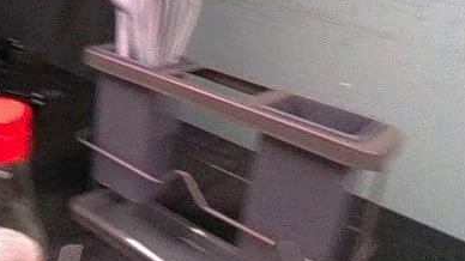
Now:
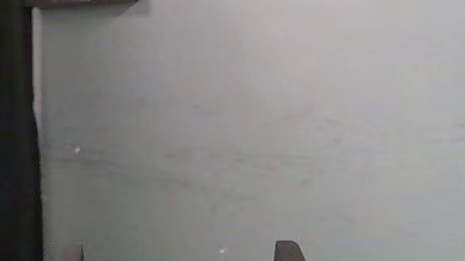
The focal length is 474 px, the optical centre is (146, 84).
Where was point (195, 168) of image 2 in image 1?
[333, 0]
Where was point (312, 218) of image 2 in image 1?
[452, 59]
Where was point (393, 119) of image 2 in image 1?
out of view
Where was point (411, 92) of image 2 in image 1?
out of view
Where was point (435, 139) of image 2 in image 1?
out of view
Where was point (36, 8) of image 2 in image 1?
out of view
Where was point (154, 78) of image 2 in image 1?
out of view
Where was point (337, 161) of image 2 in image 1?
out of view
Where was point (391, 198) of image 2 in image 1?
out of view
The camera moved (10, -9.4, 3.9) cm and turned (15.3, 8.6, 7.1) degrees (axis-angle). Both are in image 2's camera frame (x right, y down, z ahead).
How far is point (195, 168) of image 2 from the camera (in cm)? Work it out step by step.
In image 1: (333, 0)
Lens distortion: small
Without the rotation = (333, 0) rotated by (-15.3, -8.6, -7.1) degrees = (249, 111)
Parallax in y = 111 - 168 = -57 px
Pixels from centre = 111 - 84 = 27 px
Depth = (focal length * move down - pixels from centre * move ahead) / parallax = (474 * (-9.4) - 27 * 3.9) / (-57) = (-4455.6 - 105.3) / (-57) = -4560.9 / (-57) = 80.0 cm
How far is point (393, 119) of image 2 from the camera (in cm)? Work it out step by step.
In image 1: out of view, so can't triangulate
Depth ≈ 64.4 cm
